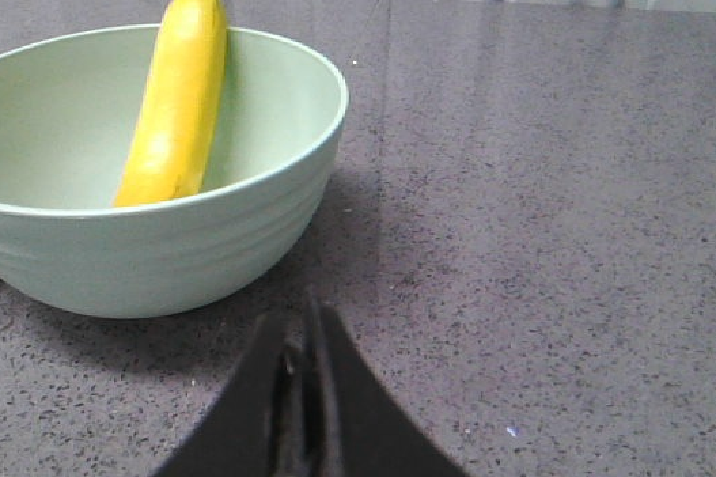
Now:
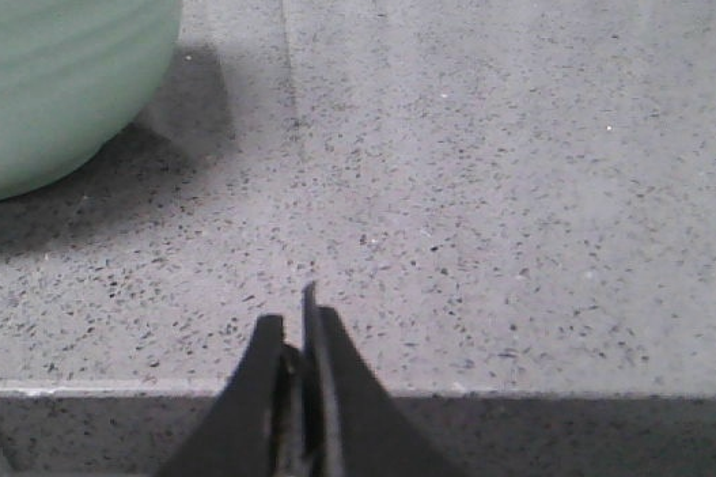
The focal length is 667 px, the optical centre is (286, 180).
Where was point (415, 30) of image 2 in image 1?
[518, 190]
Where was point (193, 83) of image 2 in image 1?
[315, 212]
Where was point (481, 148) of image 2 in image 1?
[568, 347]
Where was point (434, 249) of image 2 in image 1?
[516, 451]
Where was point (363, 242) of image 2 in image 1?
[456, 429]
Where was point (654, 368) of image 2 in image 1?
out of view
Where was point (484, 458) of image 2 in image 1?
out of view
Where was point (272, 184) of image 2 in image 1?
[381, 345]
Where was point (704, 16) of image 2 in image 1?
out of view
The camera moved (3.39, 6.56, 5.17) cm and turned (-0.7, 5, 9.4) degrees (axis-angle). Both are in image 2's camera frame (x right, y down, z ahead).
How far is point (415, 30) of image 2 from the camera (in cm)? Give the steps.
Same point in image 1: (518, 190)
Lens distortion: small
Corrected for the turn = (518, 190) rotated by (0.7, -5, -9.4) degrees = (453, 149)
Parallax in y = 149 - 30 = 119 px
Pixels from centre = 149 - 180 = -31 px
Depth = (focal length · move down - pixels from centre · move ahead) / parallax = (667 · 6.56 - (-31) · 5.17) / 119 = (4375.52 - (-160.27)) / 119 = 4535.79 / 119 = 38.1 cm
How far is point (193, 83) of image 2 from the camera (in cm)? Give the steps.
Same point in image 1: (315, 212)
Lens distortion: small
Corrected for the turn = (315, 212) rotated by (0.7, -5, -9.4) degrees = (261, 203)
Parallax in y = 203 - 83 = 120 px
Pixels from centre = 203 - 180 = 23 px
Depth = (focal length · move down - pixels from centre · move ahead) / parallax = (667 · 6.56 - 23 · 5.17) / 120 = (4375.52 - 118.91) / 120 = 4256.61 / 120 = 35.5 cm
